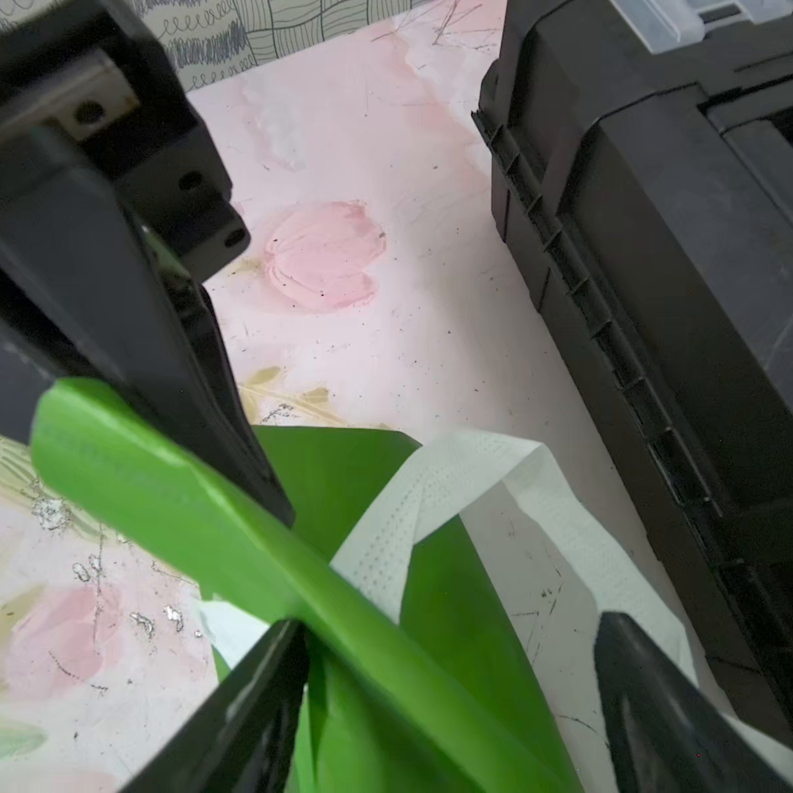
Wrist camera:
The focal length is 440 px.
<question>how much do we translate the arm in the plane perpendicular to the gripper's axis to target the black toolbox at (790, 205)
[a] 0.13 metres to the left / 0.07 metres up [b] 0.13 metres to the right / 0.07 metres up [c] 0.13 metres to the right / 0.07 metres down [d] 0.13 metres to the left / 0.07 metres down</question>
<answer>[b]</answer>
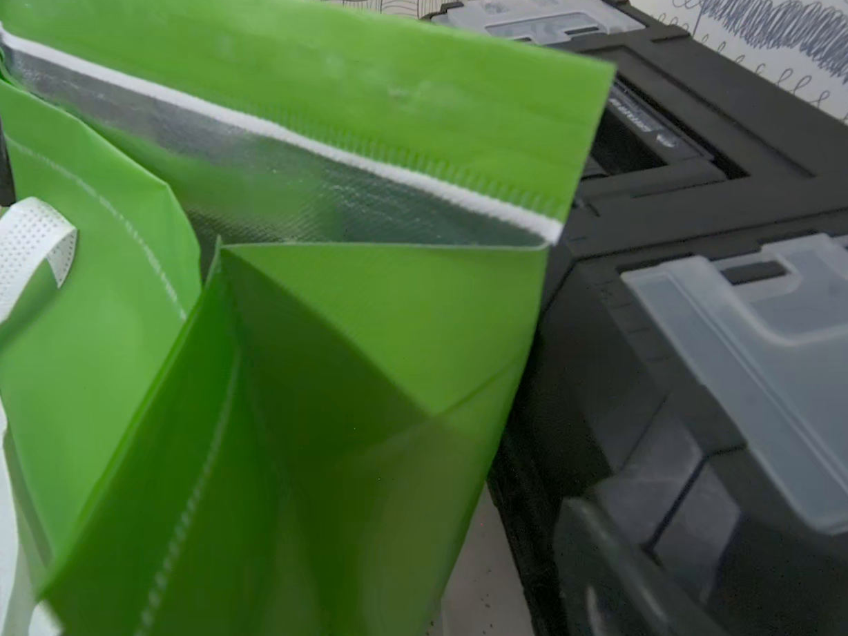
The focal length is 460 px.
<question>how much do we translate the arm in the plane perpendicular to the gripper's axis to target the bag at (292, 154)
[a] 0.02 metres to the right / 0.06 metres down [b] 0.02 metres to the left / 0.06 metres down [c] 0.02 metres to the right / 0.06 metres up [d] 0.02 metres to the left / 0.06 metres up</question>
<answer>[d]</answer>
